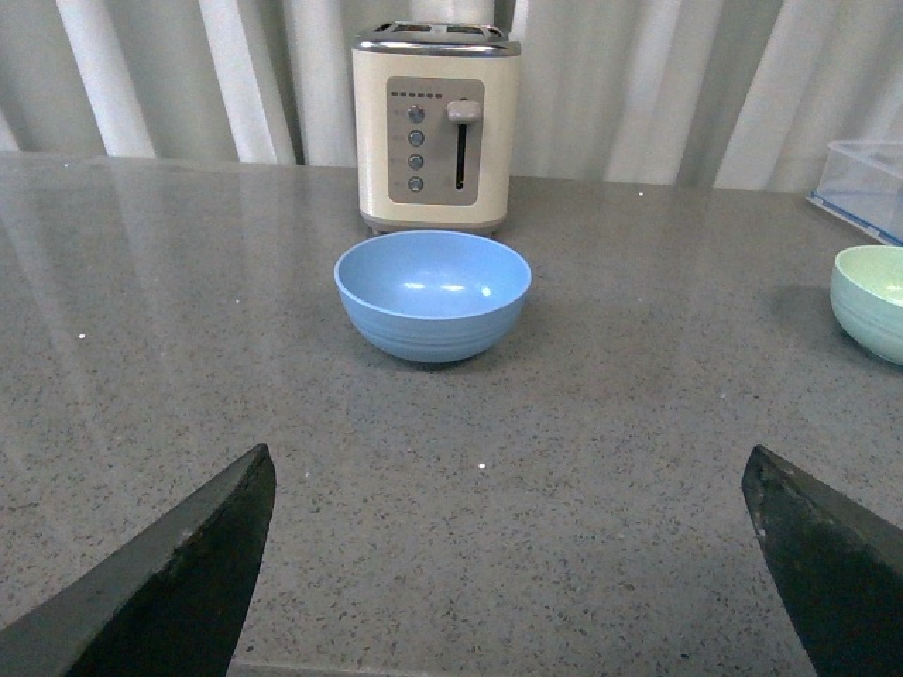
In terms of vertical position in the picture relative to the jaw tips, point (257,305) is further up.
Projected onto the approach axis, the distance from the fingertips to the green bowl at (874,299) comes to 27.4 centimeters.
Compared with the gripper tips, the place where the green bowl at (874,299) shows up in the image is higher.
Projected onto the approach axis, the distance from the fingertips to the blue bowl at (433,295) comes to 33.6 centimeters.
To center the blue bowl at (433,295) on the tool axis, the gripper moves 2.2 centimeters left and 12.2 centimeters down.
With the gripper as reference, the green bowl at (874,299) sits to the right.
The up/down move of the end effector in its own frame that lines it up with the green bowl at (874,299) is 9.6 centimeters down.
